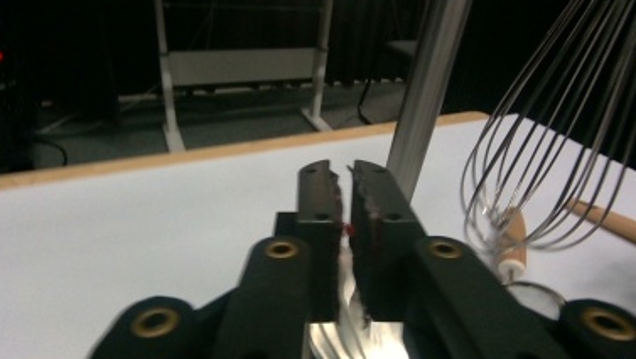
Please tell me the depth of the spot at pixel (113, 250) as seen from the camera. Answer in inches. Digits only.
11.7
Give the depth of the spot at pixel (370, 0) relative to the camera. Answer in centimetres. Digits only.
217.1
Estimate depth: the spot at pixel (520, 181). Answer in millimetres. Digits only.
471
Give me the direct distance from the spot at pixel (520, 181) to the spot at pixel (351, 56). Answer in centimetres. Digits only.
202.6
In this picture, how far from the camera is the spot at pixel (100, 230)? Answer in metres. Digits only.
0.315
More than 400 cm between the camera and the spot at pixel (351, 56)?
nope
